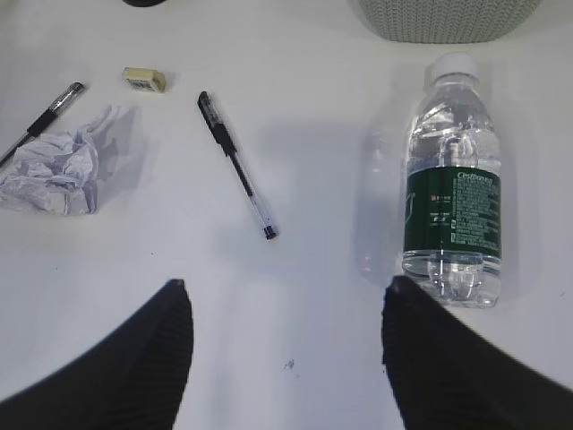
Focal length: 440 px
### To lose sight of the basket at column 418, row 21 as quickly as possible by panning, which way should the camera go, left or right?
left

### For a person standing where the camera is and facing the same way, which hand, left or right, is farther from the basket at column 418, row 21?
left

